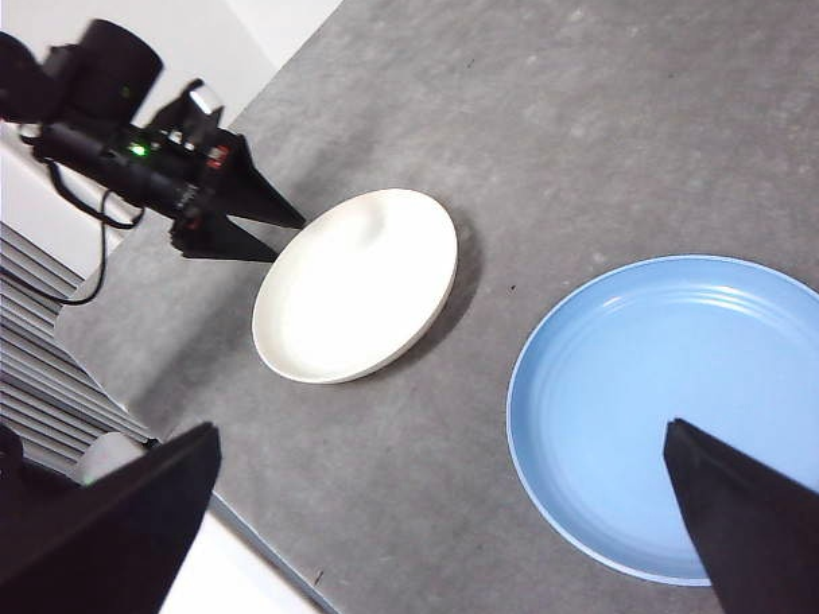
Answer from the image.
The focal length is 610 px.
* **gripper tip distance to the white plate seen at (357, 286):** 43 cm
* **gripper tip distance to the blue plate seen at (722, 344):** 30 cm
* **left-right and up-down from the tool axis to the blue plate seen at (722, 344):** 17 cm right; 9 cm down
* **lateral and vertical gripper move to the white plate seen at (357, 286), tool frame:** 8 cm left; 12 cm down
